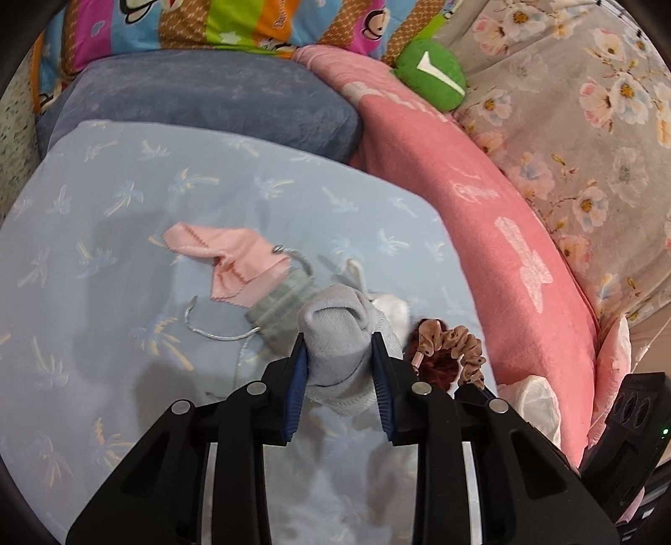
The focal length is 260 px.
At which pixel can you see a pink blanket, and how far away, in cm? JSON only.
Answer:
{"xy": [482, 218], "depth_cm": 43.6}

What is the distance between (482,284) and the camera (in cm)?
43.5

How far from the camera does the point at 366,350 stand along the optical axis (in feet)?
0.366

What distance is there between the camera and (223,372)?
0.167m

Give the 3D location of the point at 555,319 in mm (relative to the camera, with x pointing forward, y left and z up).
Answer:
(437, -493, -105)

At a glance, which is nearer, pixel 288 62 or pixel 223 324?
pixel 223 324

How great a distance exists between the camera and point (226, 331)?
0.183 metres

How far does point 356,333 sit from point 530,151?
1.106 meters

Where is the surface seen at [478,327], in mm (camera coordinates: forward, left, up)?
(339, -203, -78)

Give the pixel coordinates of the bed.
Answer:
[105, 252]

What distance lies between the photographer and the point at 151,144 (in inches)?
8.92

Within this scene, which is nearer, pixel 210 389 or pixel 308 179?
pixel 210 389

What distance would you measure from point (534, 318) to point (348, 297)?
44.8cm

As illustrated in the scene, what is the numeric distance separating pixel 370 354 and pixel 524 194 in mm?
1102

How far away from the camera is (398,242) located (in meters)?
0.339

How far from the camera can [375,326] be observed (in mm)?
123

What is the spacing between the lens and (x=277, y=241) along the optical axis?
0.247 metres

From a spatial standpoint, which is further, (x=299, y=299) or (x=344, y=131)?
(x=344, y=131)

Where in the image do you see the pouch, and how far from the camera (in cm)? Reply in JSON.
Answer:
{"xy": [281, 304], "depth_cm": 21.2}

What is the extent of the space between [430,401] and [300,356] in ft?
0.173
